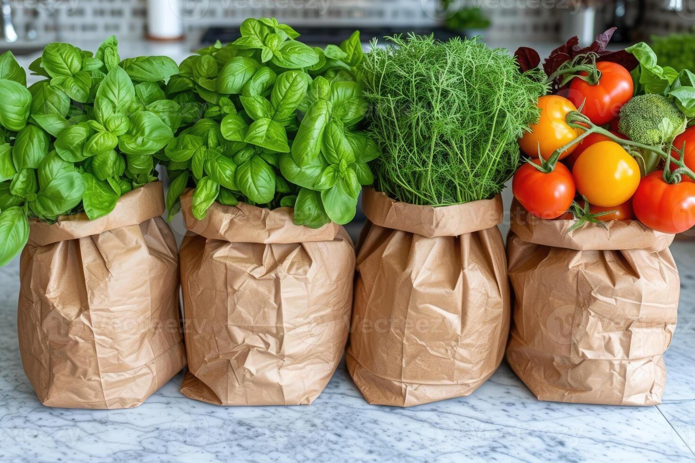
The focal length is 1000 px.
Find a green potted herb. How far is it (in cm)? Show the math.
Position in the image: (267, 207)
Edges: (259, 404), (276, 21)
Size in the image = sqrt((276 - 259)^2 + (404 - 21)^2) = 383 px
Real size: about 38.7 cm
Distance from the camera = focal length * real size / size in the image = 1000 * 38.7 / 383 = 101.0 cm
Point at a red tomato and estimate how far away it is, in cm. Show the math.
Position in the image: (603, 93)
Edges: (577, 107), (629, 74)
Size in the image = sqrt((629 - 577)^2 + (107 - 74)^2) = 62 px
Real size: about 6.4 cm
Distance from the camera = focal length * real size / size in the image = 1000 * 6.4 / 62 = 103.2 cm
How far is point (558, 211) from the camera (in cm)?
99.1
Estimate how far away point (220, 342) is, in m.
1.037
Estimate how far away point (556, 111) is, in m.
1.007
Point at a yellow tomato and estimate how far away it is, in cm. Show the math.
Position in the image: (606, 174)
Edges: (579, 157), (634, 192)
Size in the image = sqrt((634 - 579)^2 + (192 - 157)^2) = 65 px
Real size: about 6.4 cm
Distance from the camera = focal length * real size / size in the image = 1000 * 6.4 / 65 = 98.5 cm
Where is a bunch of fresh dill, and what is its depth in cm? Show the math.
Position in the image: (447, 117)
Edges: (363, 60), (517, 166)
Size in the image = sqrt((517 - 363)^2 + (166 - 60)^2) = 187 px
Real size: about 18.3 cm
Distance from the camera = focal length * real size / size in the image = 1000 * 18.3 / 187 = 97.9 cm
